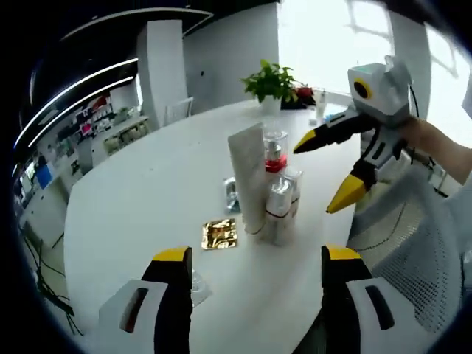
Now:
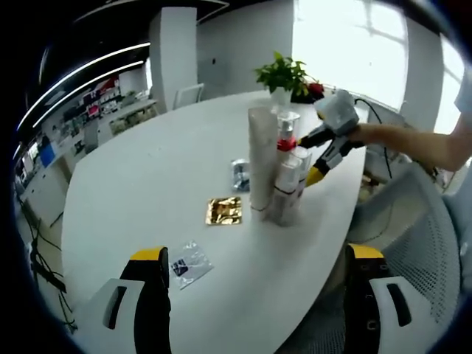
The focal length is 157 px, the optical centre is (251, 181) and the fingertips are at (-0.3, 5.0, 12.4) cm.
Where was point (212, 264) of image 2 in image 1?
[210, 290]
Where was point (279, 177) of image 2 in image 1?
[270, 201]
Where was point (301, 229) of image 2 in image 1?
[297, 248]
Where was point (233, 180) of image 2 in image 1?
[227, 201]
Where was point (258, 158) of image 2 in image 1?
[246, 183]
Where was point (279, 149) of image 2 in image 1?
[268, 171]
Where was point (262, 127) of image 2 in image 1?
[246, 152]
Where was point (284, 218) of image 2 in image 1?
[279, 239]
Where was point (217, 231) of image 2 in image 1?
[214, 255]
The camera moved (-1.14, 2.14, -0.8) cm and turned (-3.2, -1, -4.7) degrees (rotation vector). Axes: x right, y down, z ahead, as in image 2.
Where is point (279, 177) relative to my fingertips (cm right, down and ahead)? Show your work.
In image 1: (270, 201)
Lens distortion: small
With the camera's turn undone = (270, 201) rotated by (3.2, 1, 4.7) degrees = (271, 194)
Shift in y = 194 − 177 = 17 px
Pixels from centre = 194 − 181 = 13 px
Depth = (focal length × move down − pixels from centre × move ahead) / shift = (157 × 2.14 − 13 × (-0.8)) / 17 = (335.98 − (-10.4)) / 17 = 346.38 / 17 = 20.4 cm
Right of the camera = (x − centre x) × depth / focal length = (279 − 251) × 20.4 / 157 = 3.6 cm
Down from the camera = (y − centre y) × depth / focal length = (177 − 181) × 20.4 / 157 = -0.5 cm
From the fingertips = (right, down, depth) − fingertips = (3.6, -0.5, 20.4) − (-0.3, 5.0, 12.4) = (3.9, -5.5, 8.0) cm
If I closed now, would that point be between the fingertips? no
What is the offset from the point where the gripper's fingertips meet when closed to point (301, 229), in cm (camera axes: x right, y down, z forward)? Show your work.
In image 1: (297, 248)
Lens distortion: too large to triangulate
Estimated depth ≈ 24.9 cm
Right of the camera ≈ 8.5 cm
Down from the camera ≈ 8.2 cm
From the fingertips = (right, down, depth) − fingertips = (8.5, 8.2, 24.9) − (-0.3, 5.0, 12.4) = (8.8, 3.2, 12.5) cm
If I closed now, would that point be between the fingertips? no
